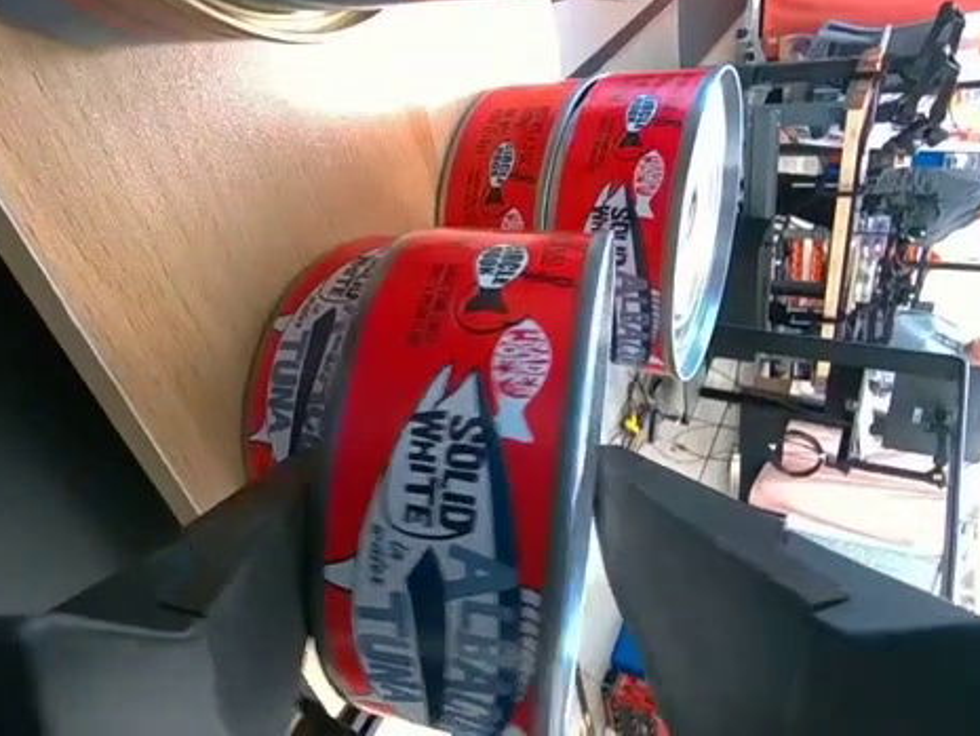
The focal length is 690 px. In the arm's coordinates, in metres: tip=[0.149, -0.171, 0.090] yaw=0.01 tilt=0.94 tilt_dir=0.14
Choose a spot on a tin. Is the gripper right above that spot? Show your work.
Tin: pixel (449, 517)
Spot straight below the gripper: (273, 420)
Gap right in the picture: about -0.018 m, ignoring height (the point only appears right of the landing spot because of the viewpoint)
Gap up in the picture: about 0.002 m
Picture right, in the arm's axes = (cos(yaw), sin(yaw)) = (cos(0.01), sin(0.01)) = (1.000, 0.010)
Picture up, in the arm's axes = (-sin(yaw), cos(yaw)) = (-0.010, 1.000)
Move = gap right * picture right + gap up * picture up = -0.018 * (1.000, 0.010) + 0.002 * (-0.010, 1.000) = (-0.018, 0.002) m
Goal = tip + move = (0.149, -0.171) + (-0.018, 0.002) = (0.131, -0.169) m
Length of the move = sqrt((-0.018)^2 + 0.002^2) = 0.018 m
Lined up (within 0.02 m)? 0.018 < 0.02, so yes
